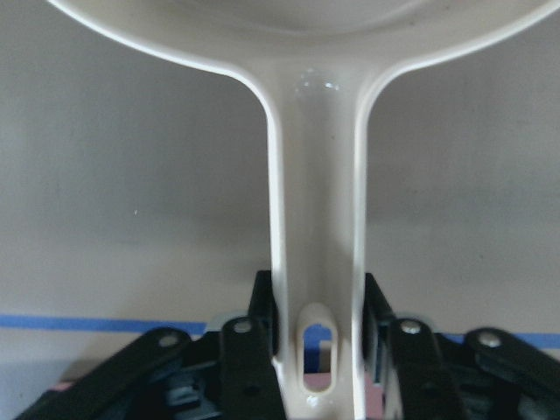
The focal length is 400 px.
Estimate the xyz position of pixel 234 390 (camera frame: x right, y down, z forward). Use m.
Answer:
(-0.010, 0.036, 0.081)

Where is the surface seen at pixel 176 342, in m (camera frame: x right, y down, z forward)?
(-0.026, 0.032, 0.096)

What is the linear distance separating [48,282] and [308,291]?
8.09 inches

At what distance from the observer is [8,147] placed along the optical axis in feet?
0.819

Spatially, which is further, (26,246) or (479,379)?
(26,246)

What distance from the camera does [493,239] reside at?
9.54 inches

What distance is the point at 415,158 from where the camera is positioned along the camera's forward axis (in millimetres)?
237

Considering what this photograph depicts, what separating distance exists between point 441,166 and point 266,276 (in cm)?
14.7

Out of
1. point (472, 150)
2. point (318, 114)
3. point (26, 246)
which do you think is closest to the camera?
point (318, 114)

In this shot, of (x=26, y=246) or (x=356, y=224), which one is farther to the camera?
(x=26, y=246)

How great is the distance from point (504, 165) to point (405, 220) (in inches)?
2.53

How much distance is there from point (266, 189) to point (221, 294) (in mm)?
73

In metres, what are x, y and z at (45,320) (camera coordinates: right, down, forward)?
(-0.157, 0.074, 0.266)

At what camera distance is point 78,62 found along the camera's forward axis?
0.239m

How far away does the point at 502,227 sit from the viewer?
241 mm

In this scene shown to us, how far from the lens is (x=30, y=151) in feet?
0.819

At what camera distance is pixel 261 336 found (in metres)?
0.099

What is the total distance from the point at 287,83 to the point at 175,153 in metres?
0.135

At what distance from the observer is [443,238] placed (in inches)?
9.58

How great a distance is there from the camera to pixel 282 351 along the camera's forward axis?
0.432 ft

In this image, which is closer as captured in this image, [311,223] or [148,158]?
[311,223]

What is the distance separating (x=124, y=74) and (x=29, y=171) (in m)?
0.087

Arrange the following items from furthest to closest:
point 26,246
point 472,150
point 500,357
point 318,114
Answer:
point 26,246 > point 472,150 > point 318,114 > point 500,357
